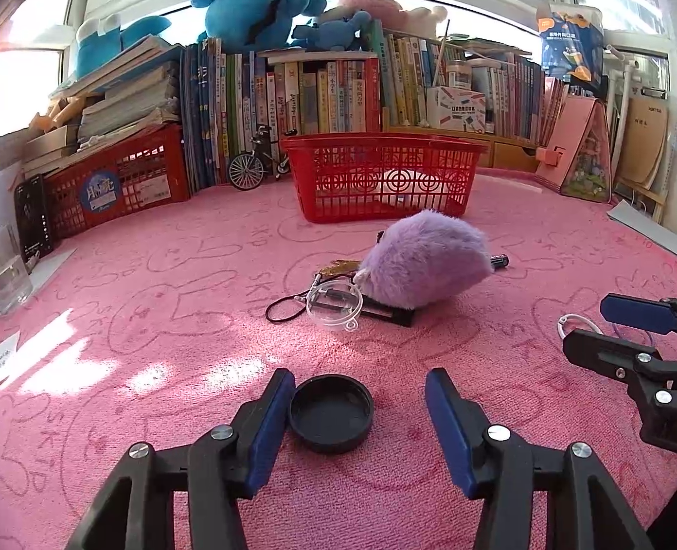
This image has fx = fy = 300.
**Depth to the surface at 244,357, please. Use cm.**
It's 14.2 centimetres away.

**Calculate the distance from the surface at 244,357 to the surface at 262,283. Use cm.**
Looks like 6.9 centimetres.

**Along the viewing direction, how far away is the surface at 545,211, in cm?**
35.8 centimetres or so.

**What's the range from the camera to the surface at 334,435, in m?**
Estimated at 0.101 metres.

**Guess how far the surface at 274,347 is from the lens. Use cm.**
I'd say 14.8 centimetres.

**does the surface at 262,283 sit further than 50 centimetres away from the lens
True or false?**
False

